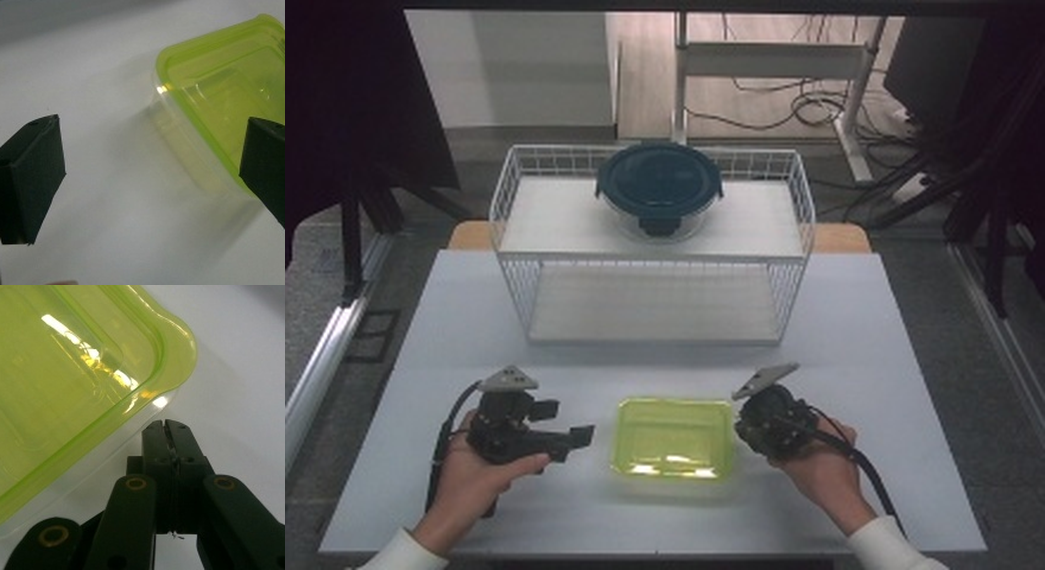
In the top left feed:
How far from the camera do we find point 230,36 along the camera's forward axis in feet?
0.678

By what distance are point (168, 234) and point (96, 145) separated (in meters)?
0.074

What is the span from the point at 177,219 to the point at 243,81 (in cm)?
12.3

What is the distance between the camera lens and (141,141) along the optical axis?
0.193 m

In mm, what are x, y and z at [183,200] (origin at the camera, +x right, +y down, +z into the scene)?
(28, 40, 184)

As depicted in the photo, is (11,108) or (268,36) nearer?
(11,108)

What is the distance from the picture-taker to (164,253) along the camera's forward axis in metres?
0.163

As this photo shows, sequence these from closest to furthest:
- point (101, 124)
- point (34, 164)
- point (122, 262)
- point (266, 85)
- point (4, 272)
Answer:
1. point (34, 164)
2. point (4, 272)
3. point (122, 262)
4. point (101, 124)
5. point (266, 85)

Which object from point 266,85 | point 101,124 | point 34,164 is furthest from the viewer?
point 266,85

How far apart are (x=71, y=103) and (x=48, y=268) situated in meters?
0.105

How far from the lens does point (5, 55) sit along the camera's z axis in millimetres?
183

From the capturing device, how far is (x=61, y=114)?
0.179m

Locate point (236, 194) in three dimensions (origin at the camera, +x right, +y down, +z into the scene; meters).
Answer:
(0.070, 0.039, 0.202)

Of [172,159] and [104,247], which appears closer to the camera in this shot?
[104,247]

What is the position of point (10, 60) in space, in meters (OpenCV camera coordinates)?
(-0.092, -0.057, 0.182)

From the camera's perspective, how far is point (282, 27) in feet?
0.707

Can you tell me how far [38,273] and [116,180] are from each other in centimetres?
6.8

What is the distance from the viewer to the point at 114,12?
0.241 metres

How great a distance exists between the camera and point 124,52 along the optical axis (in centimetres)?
22.5

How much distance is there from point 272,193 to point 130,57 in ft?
0.554

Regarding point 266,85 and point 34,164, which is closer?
point 34,164

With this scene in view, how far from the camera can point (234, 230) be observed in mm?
188

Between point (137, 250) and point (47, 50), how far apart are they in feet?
0.509
